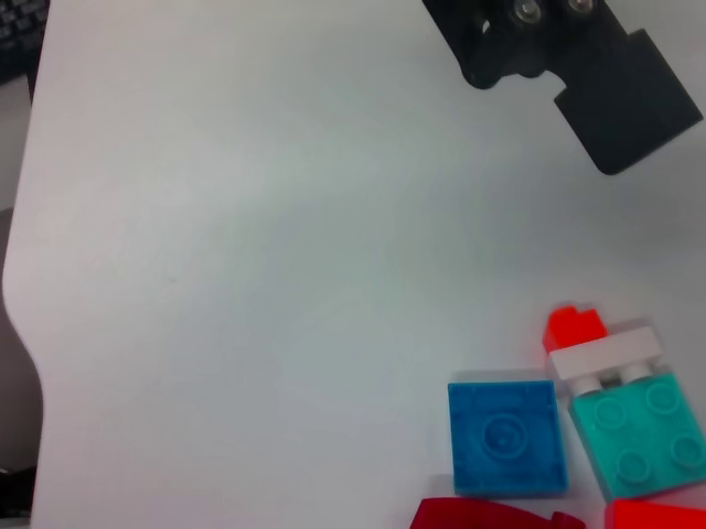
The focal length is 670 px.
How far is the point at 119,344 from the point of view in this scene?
24.2cm

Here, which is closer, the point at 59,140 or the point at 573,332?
the point at 573,332

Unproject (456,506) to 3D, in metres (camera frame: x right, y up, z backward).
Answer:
(0.027, -0.067, -0.190)

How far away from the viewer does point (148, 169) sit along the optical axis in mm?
280

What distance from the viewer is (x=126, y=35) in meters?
0.32

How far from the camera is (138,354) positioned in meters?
0.24

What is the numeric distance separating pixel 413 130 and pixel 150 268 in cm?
11.7

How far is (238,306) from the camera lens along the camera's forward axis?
243 millimetres

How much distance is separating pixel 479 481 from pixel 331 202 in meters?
0.12

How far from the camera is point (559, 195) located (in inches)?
9.76

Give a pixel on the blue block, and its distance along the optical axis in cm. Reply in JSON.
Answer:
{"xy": [507, 435], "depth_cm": 19.7}

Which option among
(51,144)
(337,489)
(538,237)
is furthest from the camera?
(51,144)

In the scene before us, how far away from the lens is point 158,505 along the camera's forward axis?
212 mm

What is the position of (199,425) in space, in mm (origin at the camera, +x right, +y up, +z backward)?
(-53, -52, -223)

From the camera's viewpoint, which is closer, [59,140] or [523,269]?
[523,269]

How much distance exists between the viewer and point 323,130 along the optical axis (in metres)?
0.28

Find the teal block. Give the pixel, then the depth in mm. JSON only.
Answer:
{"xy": [640, 435], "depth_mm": 194}

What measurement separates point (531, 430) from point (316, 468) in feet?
0.22

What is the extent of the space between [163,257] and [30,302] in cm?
5.2
